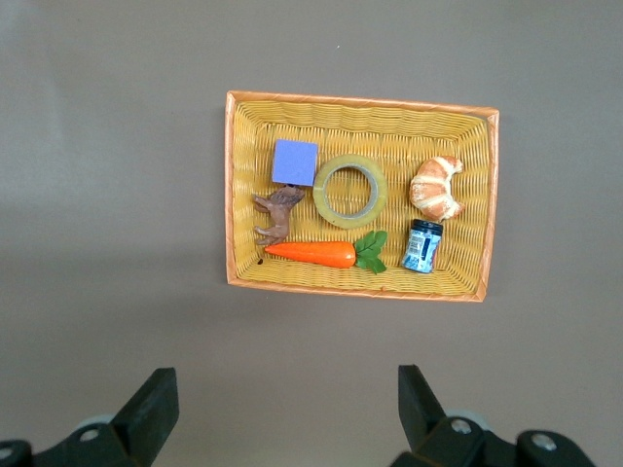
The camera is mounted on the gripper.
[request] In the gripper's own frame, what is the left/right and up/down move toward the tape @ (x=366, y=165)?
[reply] right by 3.7 in, up by 4.5 in
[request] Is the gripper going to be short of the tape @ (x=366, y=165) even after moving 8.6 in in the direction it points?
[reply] yes
